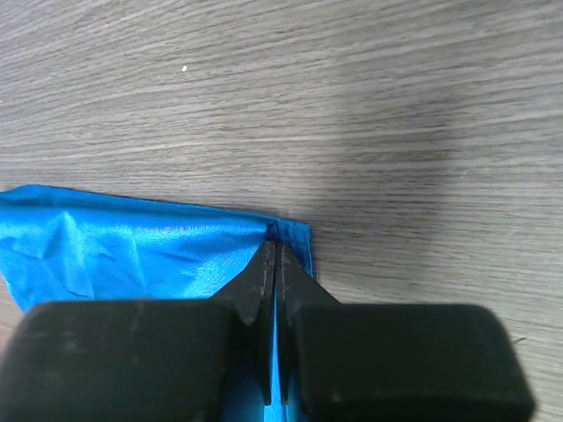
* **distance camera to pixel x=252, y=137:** 5.5 inches
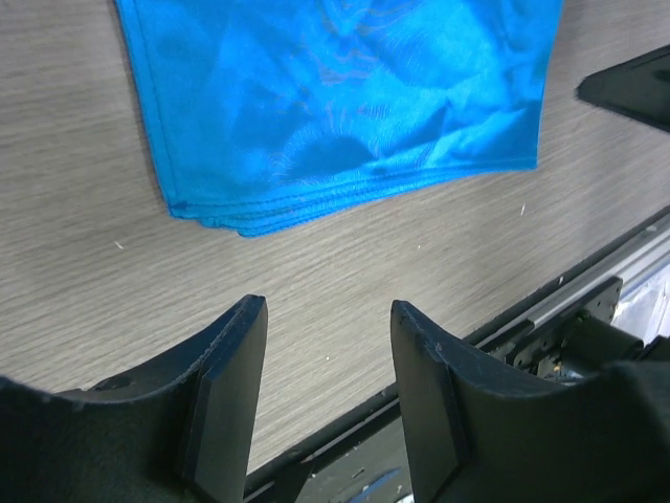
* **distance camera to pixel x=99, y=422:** 1.8 inches
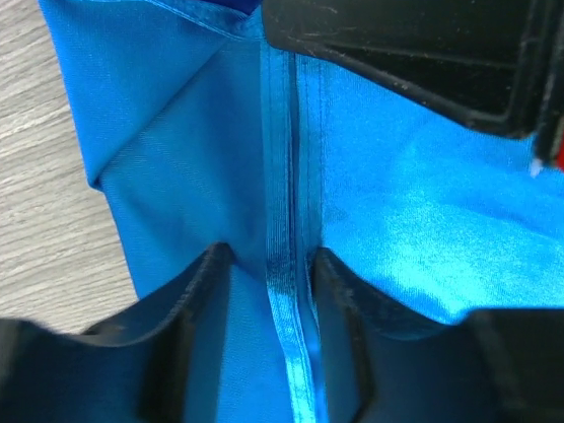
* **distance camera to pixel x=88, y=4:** 4.5 inches
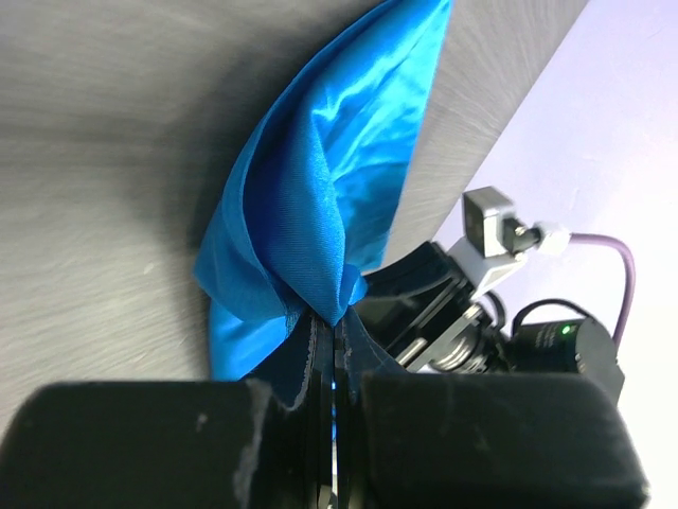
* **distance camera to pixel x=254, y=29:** 5.3 inches
